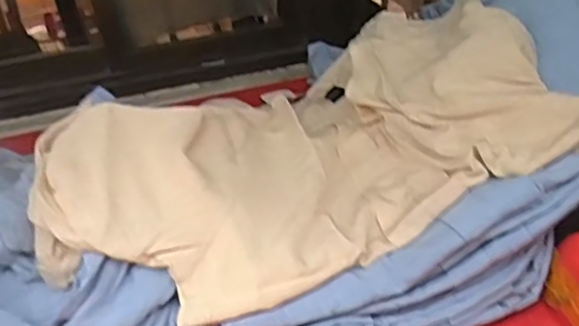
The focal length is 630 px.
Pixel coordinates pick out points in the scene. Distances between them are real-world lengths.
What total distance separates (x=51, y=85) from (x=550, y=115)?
1065mm

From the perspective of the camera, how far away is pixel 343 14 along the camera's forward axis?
1319 millimetres

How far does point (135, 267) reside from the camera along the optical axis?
59.5 centimetres

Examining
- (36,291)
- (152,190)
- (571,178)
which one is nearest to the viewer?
(571,178)

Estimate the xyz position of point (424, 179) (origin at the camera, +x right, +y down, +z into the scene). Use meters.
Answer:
(0.137, 0.017, 0.630)

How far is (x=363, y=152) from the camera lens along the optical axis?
2.303 feet

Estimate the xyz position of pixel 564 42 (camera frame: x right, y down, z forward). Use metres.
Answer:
(0.302, -0.132, 0.682)

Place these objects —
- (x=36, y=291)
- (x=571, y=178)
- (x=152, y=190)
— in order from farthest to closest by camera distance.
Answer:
(x=36, y=291) > (x=152, y=190) > (x=571, y=178)

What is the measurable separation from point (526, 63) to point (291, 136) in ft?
0.829

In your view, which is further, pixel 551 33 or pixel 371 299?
pixel 551 33

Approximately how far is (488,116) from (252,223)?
0.858 ft

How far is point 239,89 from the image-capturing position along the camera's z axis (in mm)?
1397

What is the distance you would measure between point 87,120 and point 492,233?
0.400m

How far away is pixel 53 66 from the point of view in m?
1.330

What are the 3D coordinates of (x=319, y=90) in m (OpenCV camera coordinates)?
(0.040, -0.095, 0.826)

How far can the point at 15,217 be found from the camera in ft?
2.065

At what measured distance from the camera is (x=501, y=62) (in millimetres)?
630

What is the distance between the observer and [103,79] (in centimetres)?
132.8

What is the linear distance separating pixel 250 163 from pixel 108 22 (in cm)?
78.1

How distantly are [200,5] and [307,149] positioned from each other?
0.947 m

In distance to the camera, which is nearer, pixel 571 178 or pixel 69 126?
pixel 571 178

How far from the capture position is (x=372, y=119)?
712 mm
